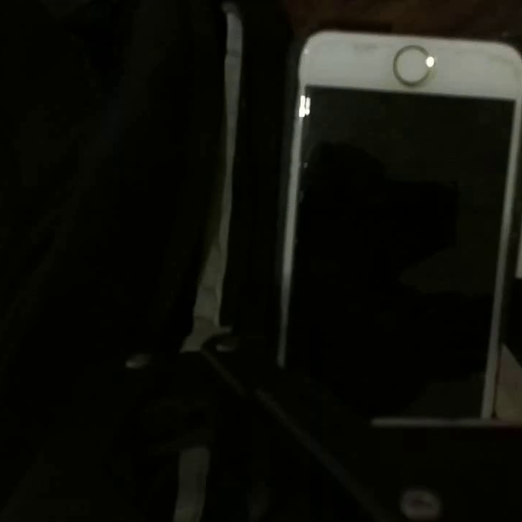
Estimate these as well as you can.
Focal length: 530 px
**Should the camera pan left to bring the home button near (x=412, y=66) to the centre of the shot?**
no

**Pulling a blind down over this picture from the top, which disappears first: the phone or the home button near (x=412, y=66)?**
the home button

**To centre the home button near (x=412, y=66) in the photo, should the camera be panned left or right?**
right

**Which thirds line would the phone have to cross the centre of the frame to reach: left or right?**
left

